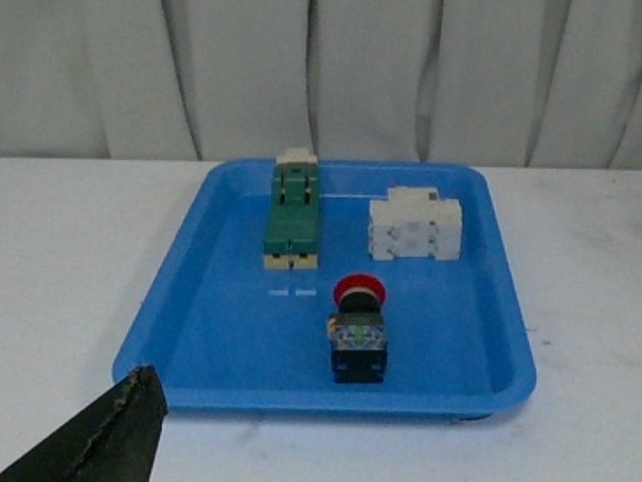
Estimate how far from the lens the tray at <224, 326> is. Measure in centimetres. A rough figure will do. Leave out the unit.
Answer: 53
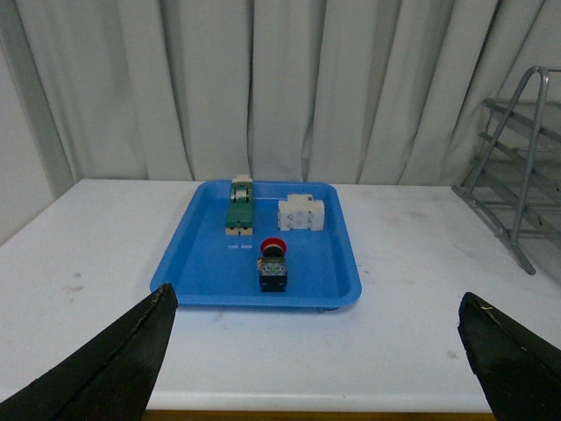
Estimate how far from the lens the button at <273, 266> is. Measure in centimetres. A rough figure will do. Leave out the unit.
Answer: 46
